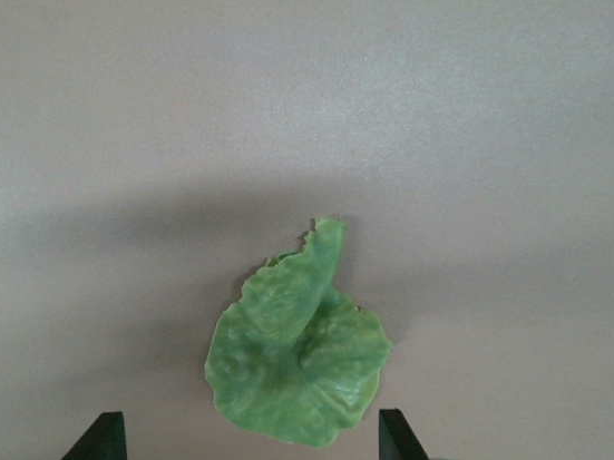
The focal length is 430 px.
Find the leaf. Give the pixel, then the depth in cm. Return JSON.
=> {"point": [300, 351], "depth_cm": 26}
